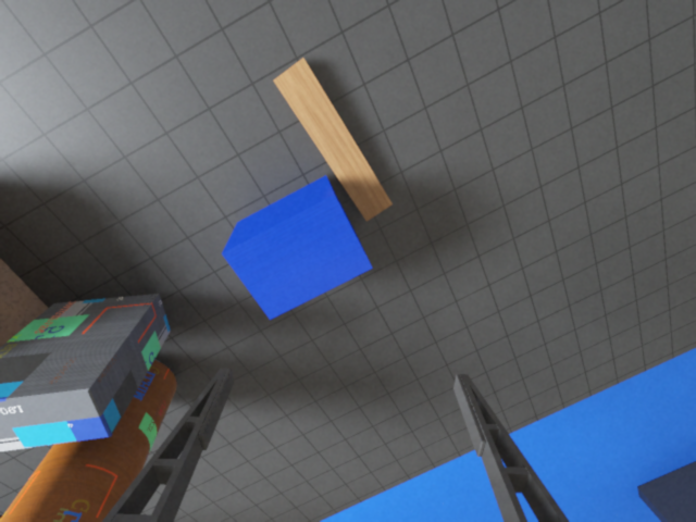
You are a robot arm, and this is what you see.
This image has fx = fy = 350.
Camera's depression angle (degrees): 65
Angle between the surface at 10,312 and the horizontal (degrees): 90
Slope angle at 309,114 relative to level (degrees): 0
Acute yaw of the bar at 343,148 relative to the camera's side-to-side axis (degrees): 57
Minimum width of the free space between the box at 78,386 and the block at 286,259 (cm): 7.8
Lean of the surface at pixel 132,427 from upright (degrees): 0
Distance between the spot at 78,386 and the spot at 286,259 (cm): 11.8
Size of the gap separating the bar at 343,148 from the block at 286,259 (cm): 0.6
